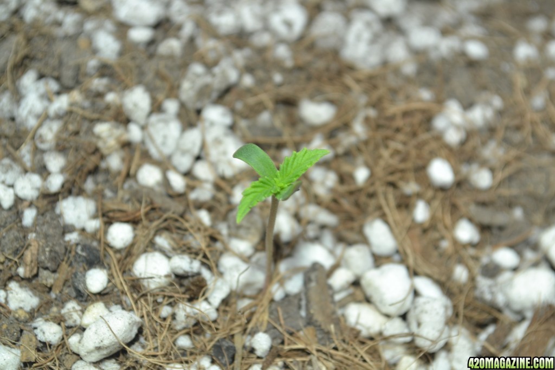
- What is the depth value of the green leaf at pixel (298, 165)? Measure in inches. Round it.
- ~5 inches
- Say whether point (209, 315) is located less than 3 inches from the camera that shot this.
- Nope
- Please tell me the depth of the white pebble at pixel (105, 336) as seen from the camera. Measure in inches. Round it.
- ~5 inches
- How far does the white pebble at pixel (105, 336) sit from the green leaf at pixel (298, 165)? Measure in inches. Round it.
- ~2 inches
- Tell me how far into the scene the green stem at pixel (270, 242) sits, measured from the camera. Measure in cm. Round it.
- ~14 centimetres
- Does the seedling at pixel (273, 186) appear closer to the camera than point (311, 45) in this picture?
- Yep
